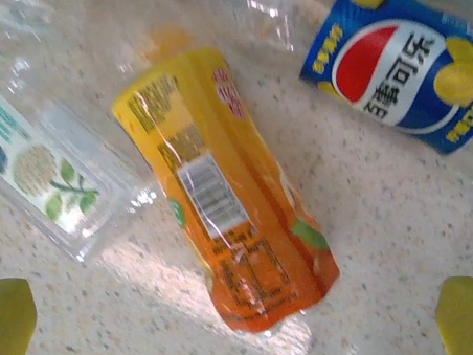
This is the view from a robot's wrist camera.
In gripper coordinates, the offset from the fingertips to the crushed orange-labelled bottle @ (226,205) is 0.002 m to the left, 0.028 m down and 0.078 m forward.
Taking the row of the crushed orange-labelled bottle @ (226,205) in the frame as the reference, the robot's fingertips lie below it.
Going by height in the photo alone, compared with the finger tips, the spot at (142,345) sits lower.
